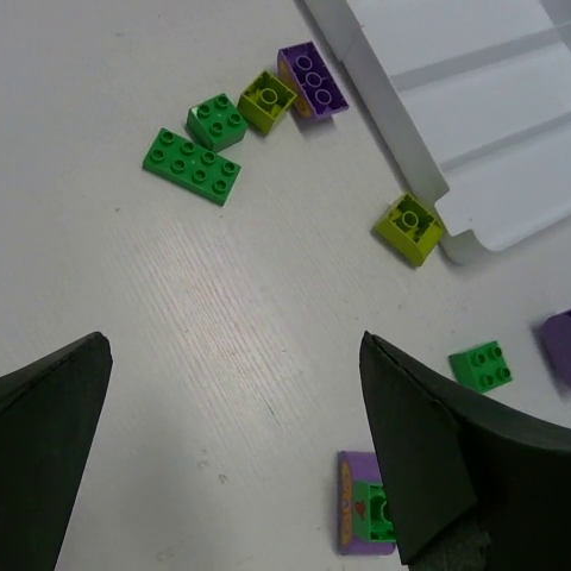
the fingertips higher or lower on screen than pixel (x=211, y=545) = higher
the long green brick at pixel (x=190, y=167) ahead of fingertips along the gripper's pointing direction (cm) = 19.6
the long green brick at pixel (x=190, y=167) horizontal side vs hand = left
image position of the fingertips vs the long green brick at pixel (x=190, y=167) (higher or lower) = lower
